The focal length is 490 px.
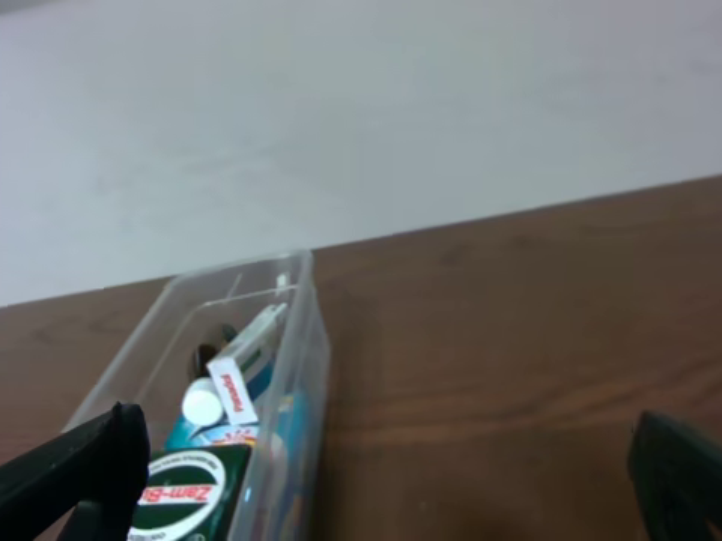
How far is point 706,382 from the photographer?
1.054 feet

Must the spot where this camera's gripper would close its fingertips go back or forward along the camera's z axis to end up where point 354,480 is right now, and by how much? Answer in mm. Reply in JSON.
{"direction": "forward", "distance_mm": 237}

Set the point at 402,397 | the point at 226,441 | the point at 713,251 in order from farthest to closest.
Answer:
the point at 713,251 → the point at 402,397 → the point at 226,441

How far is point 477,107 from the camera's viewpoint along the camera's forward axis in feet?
1.746

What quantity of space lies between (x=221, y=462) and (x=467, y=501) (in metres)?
0.149

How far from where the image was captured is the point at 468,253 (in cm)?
55.5

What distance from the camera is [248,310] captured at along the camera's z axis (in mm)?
453

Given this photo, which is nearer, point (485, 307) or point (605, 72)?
point (485, 307)

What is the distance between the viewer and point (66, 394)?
51.6 centimetres

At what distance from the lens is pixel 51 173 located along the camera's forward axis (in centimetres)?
64.3

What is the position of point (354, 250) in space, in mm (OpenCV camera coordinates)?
(-8, -27, 637)

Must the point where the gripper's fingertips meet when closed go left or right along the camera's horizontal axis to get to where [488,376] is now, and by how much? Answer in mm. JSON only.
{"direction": "right", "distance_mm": 96}

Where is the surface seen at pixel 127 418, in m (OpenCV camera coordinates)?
(-0.043, 0.027, 0.091)

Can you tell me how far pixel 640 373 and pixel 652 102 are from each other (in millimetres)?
331

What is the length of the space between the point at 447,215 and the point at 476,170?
0.216ft

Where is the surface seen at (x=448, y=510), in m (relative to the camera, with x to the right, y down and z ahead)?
(0.054, 0.146, 0.294)

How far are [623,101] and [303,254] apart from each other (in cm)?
38.9

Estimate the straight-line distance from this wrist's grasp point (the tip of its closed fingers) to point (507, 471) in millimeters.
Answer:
247

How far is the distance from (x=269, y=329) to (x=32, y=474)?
0.327 metres

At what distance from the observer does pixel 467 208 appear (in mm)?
593

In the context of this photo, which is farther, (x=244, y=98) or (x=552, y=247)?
(x=244, y=98)

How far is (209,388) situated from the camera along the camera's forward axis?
0.361 m

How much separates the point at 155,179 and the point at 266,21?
0.242 metres

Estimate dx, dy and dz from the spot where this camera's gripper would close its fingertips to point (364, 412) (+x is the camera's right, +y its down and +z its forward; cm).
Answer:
(-0.2, 7.7, 28.9)

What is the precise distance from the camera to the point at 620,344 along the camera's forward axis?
373 millimetres

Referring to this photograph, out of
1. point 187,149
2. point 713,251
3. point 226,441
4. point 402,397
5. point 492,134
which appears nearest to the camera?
point 226,441

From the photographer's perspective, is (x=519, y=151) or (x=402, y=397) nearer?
(x=402, y=397)
